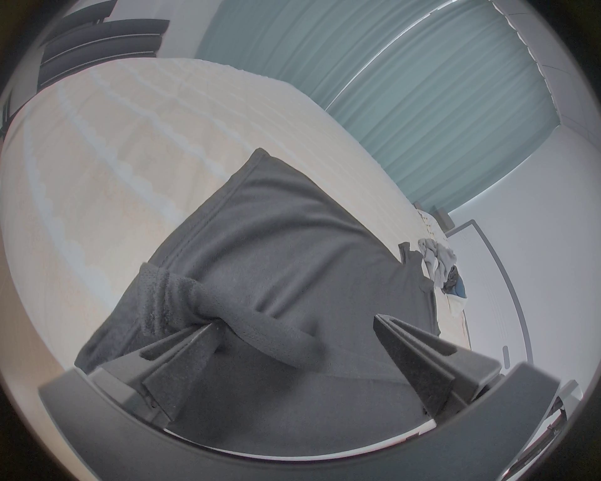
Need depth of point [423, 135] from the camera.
107.4 cm
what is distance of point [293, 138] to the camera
32.8 cm
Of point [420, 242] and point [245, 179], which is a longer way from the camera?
point [420, 242]
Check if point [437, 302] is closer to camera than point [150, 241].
no
